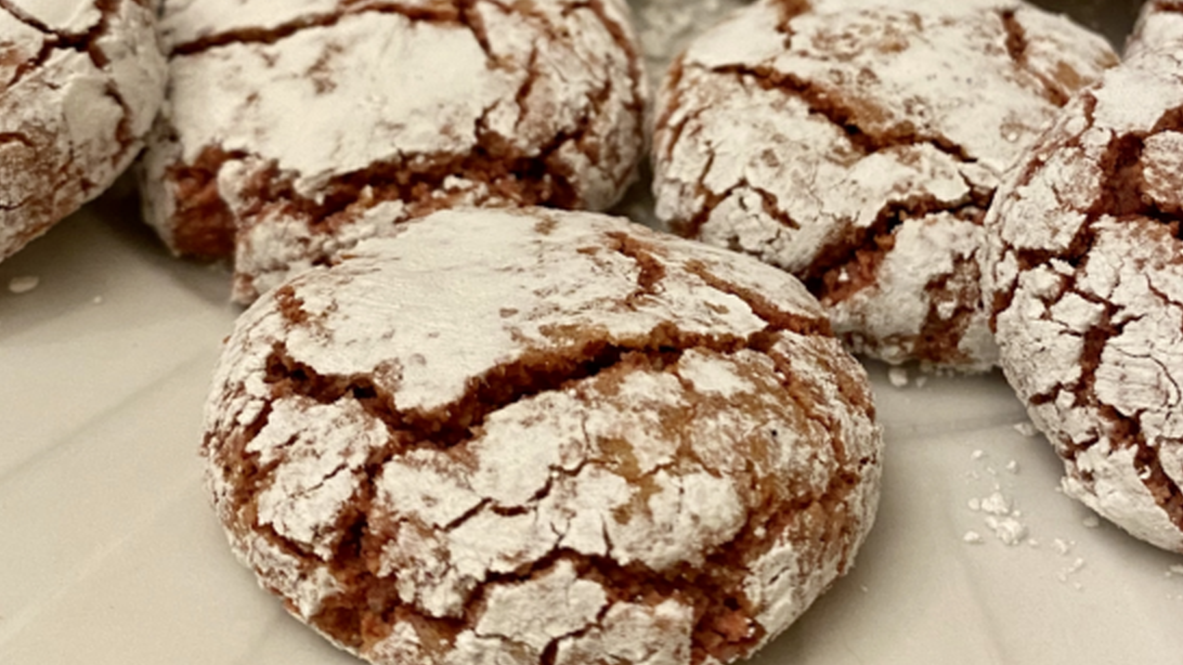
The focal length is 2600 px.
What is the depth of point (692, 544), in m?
0.189
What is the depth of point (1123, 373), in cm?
20.5
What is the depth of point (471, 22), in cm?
23.7
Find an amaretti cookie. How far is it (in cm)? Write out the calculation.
Position in the image: (542, 455)
Edge pixels: (204, 442), (876, 477)
Apparent size = √((876 − 204)² + (477 − 442)²) = 673 px
Physical size ≈ 5.0 cm
Depth = focal length × physical size ÷ apparent size = 2600 × 5.0 ÷ 673 = 19.3 cm
